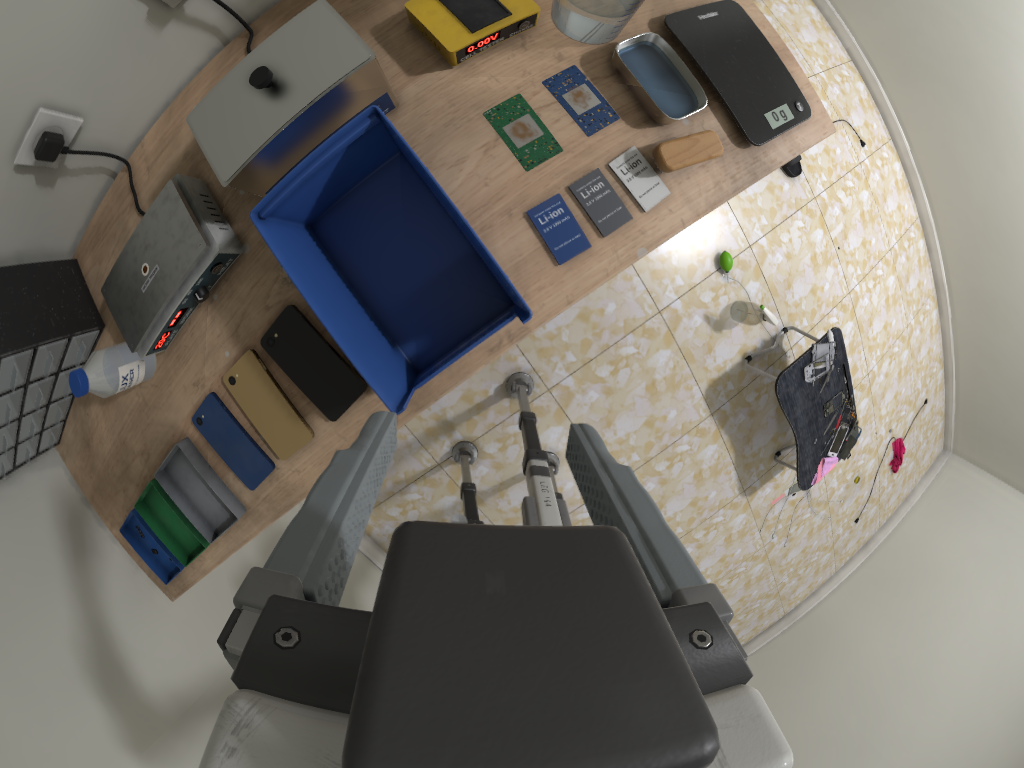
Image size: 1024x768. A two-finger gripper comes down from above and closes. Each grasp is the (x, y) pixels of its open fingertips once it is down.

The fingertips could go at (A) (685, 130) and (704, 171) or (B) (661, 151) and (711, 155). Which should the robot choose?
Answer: A

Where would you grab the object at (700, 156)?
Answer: [[672, 134], [691, 175]]

